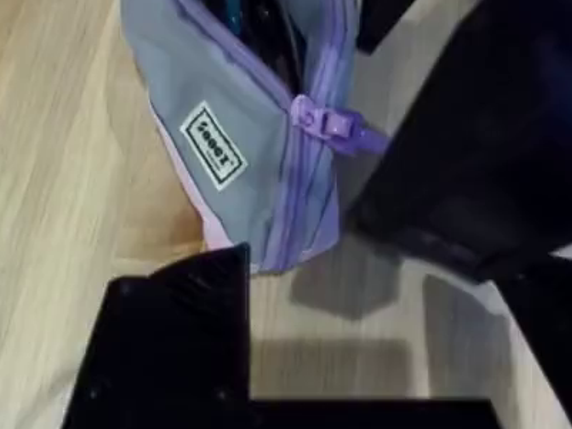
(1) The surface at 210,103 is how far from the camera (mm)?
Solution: 239 mm
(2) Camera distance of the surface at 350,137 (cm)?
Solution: 21 cm
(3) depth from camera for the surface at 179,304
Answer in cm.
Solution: 15 cm
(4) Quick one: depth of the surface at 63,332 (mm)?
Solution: 266 mm
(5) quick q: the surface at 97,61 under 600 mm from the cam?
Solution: yep
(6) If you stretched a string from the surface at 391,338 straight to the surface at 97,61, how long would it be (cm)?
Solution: 24 cm
